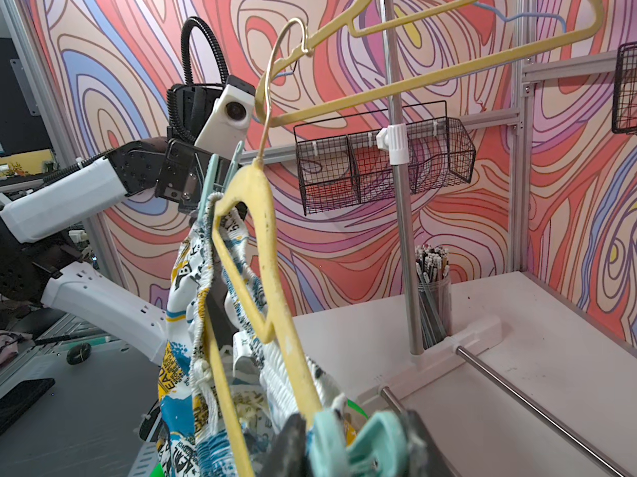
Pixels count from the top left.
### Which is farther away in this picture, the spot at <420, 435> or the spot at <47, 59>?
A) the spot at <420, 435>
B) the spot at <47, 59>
B

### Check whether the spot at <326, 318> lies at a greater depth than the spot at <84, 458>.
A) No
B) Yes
B

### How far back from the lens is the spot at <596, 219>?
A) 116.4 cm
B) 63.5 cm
B

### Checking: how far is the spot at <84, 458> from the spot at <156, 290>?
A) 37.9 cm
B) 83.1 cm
A

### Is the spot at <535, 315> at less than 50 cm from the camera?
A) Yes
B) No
B

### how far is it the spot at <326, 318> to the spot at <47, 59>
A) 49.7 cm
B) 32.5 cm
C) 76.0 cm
C

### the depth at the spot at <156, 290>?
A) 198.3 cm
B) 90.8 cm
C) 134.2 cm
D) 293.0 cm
B

